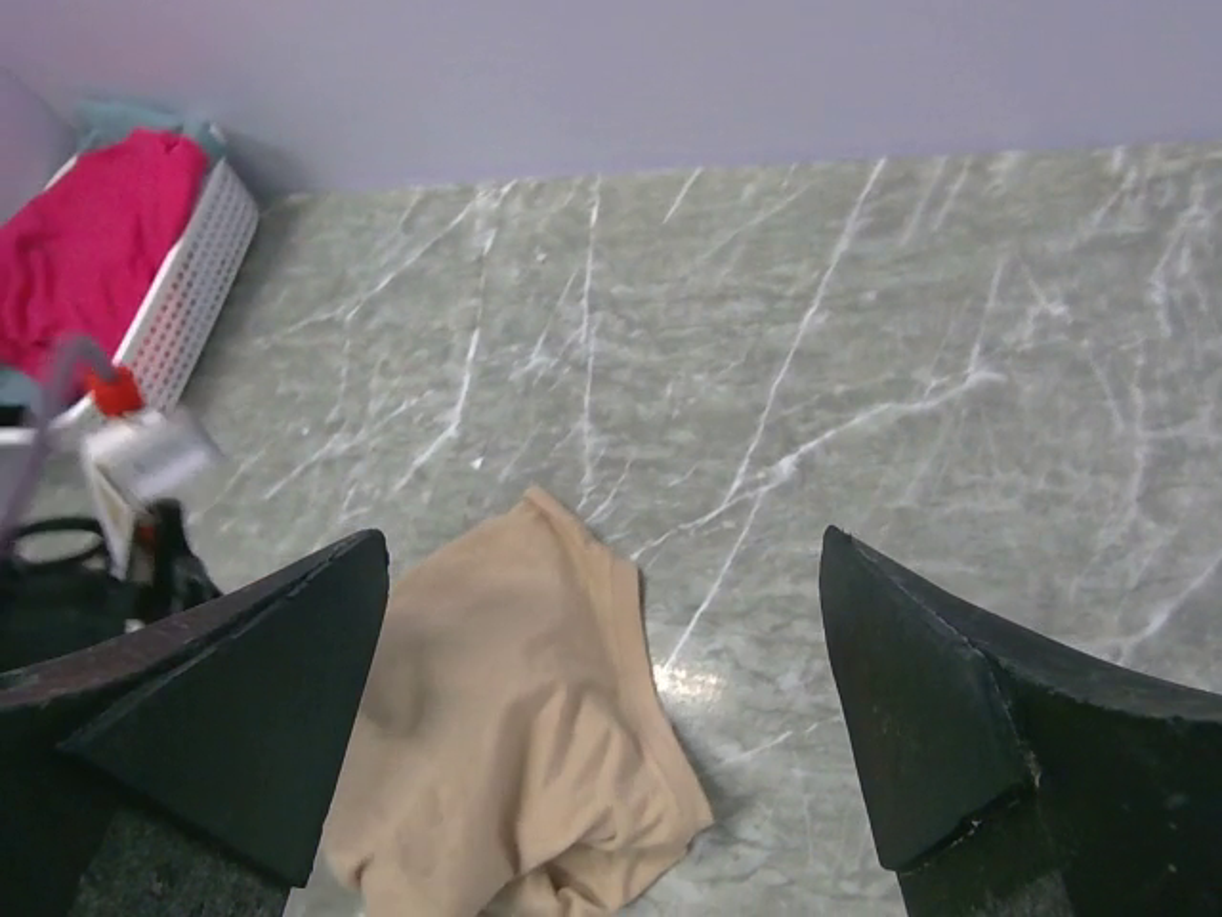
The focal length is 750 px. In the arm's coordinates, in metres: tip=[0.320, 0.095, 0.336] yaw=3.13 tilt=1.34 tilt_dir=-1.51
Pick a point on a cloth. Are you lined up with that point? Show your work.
Cloth: pixel (520, 782)
Spot straight below the gripper: (794, 729)
Error right in the picture ≈ -0.147 m
Error up in the picture ≈ -0.030 m
Picture right, in the arm's axes = (cos(yaw), sin(yaw)) = (cos(3.13), sin(3.13)) = (-1.000, 0.012)
Picture up, in the arm's axes = (-sin(yaw), cos(yaw)) = (-0.012, -1.000)
Move = error right × picture right + error up × picture up = -0.147 × (-1.000, 0.012) + (-0.030) × (-0.012, -1.000) = (0.147, 0.028) m
Goal = tip + move = (0.320, 0.095) + (0.147, 0.028) = (0.467, 0.123) m
Distance to move = √(0.147² + 0.028²) = 0.150 m
Lined up (within 0.02 m)? 0.150 ≥ 0.02, so no
